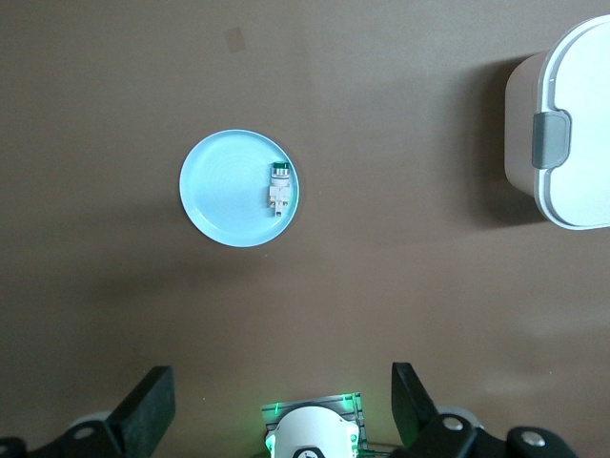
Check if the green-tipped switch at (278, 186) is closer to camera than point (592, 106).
No.
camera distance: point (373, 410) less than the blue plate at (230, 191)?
No.
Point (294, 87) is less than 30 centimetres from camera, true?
No.
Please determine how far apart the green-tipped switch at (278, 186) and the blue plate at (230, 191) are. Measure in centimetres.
8.7 centimetres.
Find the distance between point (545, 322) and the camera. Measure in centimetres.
66.7 centimetres.
